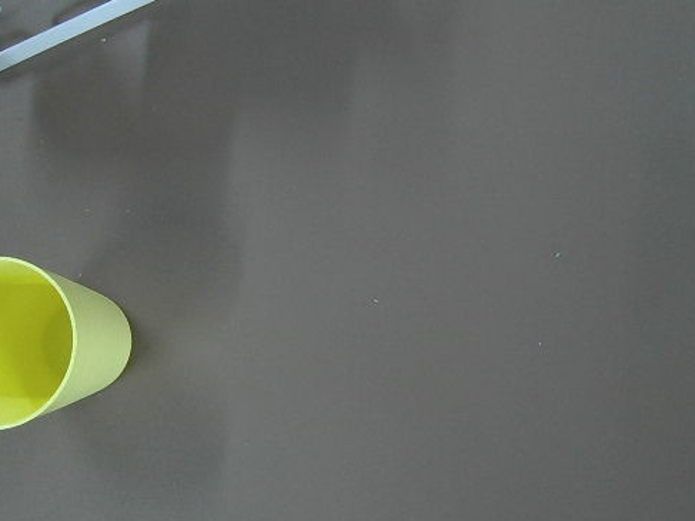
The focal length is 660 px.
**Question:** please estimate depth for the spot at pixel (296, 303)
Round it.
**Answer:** 14 inches.

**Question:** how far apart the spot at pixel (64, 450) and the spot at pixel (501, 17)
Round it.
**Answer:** 13 inches.

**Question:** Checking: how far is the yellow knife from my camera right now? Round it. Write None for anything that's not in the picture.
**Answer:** None

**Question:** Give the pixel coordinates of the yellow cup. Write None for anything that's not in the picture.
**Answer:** (9, 343)

